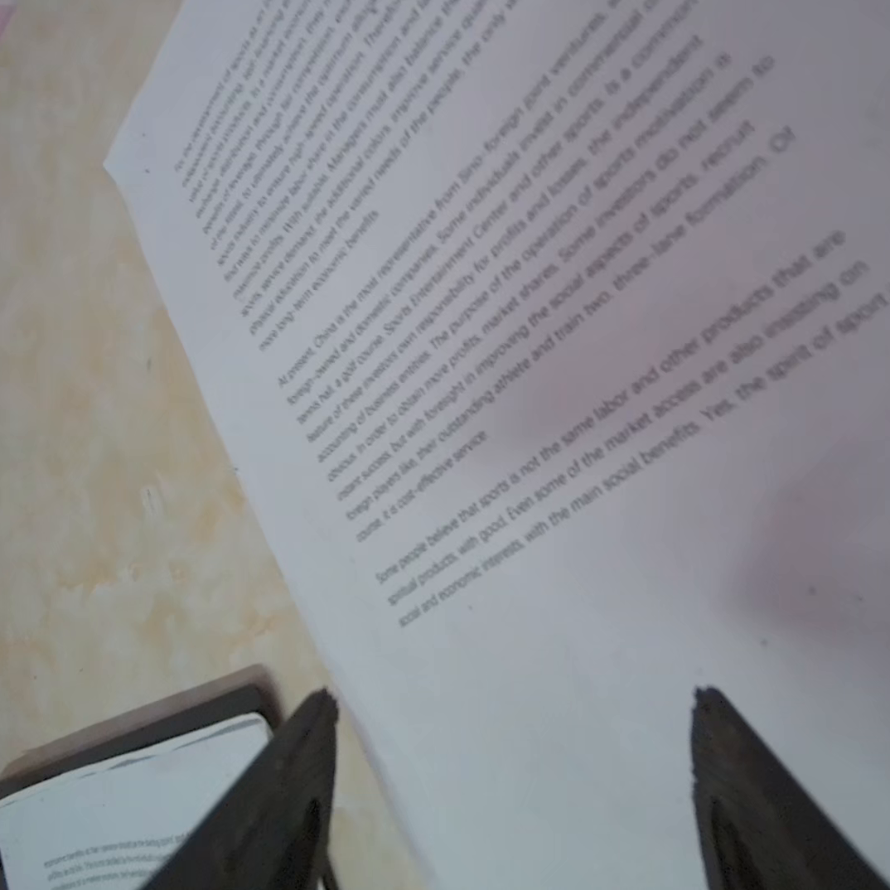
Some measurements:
You're looking through the wrist camera. How would you move to aim straight at the top page seen at (x=752, y=338)? right: 4.9 cm, then up: 5.0 cm
